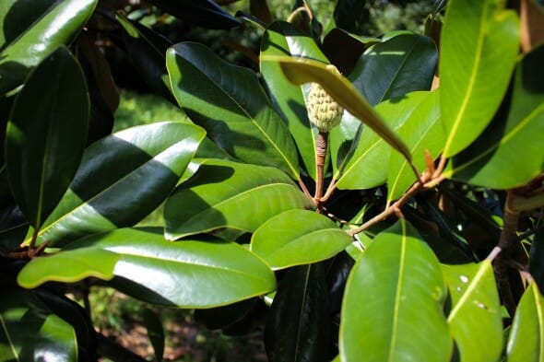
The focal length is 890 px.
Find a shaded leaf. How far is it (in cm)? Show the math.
Pixel: (46, 135)
Edge pixels: (31, 224), (63, 47)
Size in pixels = √((63 - 31)² + (224 - 47)²) = 180 px
Real size ≈ 13.2 cm
Depth = focal length × real size / size in pixels = 890 × 13.2 / 180 = 65.3 cm
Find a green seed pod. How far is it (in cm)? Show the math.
Pixel: (323, 109)
Edge pixels: (313, 83), (331, 128)
Size in pixels = √((331 - 313)² + (128 - 83)²) = 48 px
Real size ≈ 4.3 cm
Depth = focal length × real size / size in pixels = 890 × 4.3 / 48 = 79.7 cm
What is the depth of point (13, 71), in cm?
72.0
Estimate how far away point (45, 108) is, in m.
0.65
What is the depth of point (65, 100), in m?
0.65
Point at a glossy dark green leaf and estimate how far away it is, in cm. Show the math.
Pixel: (180, 268)
Edge pixels: (60, 251), (274, 285)
Size in pixels = √((274 - 60)² + (285 - 251)²) = 217 px
Real size ≈ 16.3 cm
Depth = focal length × real size / size in pixels = 890 × 16.3 / 217 = 66.9 cm
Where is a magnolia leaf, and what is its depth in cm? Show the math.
Pixel: (338, 93)
Edge pixels: (266, 56), (410, 156)
Size in pixels = √((410 - 266)² + (156 - 56)²) = 175 px
Real size ≈ 12.1 cm
Depth = focal length × real size / size in pixels = 890 × 12.1 / 175 = 61.5 cm
